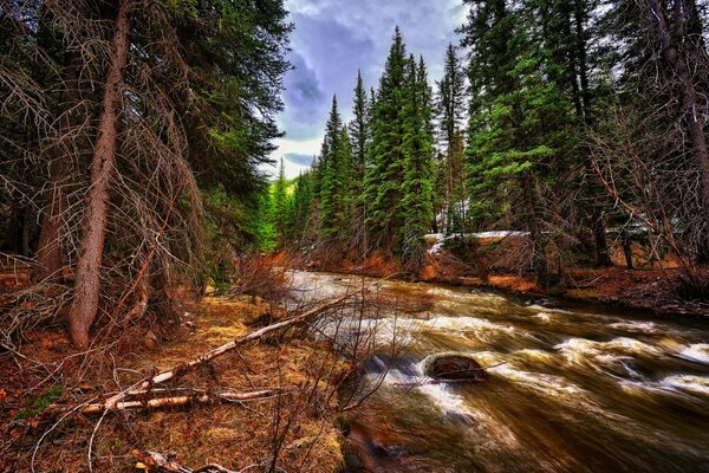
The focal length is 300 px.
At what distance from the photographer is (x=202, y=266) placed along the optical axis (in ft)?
18.2

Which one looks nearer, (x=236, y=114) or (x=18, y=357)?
(x=18, y=357)

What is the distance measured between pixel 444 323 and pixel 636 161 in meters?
7.00

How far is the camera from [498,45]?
13.7m

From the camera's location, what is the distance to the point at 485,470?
345 cm

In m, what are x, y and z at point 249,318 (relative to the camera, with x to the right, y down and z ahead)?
(-2.66, 2.09, 7.64)

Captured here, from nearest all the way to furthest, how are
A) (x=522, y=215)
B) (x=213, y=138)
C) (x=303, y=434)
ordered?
1. (x=303, y=434)
2. (x=213, y=138)
3. (x=522, y=215)

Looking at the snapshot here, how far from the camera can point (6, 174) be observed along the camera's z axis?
14.1ft

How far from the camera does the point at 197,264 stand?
18.0 ft

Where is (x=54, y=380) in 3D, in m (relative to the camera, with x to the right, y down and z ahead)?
(-2.99, 1.43, 3.00)

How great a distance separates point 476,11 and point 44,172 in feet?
58.6

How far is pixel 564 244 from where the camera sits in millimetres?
12164

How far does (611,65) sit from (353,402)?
1624 centimetres

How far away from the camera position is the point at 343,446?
3219 millimetres

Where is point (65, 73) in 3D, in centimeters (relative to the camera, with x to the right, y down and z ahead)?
(-405, -228, 421)

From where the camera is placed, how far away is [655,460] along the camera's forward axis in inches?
147

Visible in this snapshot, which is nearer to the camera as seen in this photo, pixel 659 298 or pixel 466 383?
pixel 466 383

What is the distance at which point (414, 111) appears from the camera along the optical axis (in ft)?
62.9

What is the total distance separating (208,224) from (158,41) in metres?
3.99

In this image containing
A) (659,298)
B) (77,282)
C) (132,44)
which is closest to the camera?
(77,282)

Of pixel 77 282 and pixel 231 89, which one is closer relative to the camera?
pixel 77 282

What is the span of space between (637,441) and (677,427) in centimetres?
98

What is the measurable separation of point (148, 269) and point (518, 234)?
48.2ft
